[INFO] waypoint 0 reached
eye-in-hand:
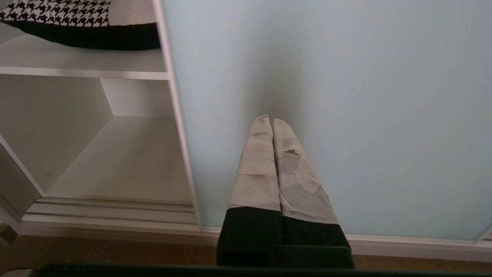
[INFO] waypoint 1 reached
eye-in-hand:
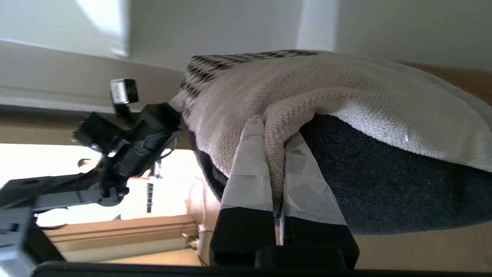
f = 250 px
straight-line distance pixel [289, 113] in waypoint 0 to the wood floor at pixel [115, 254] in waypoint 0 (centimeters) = 68
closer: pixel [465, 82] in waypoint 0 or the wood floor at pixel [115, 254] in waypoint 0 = pixel [465, 82] in waypoint 0
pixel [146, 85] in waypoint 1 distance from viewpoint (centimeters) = 57
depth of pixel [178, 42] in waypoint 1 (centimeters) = 56
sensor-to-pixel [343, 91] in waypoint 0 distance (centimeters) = 49
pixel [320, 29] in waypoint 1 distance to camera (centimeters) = 57
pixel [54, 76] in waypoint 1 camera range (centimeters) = 50
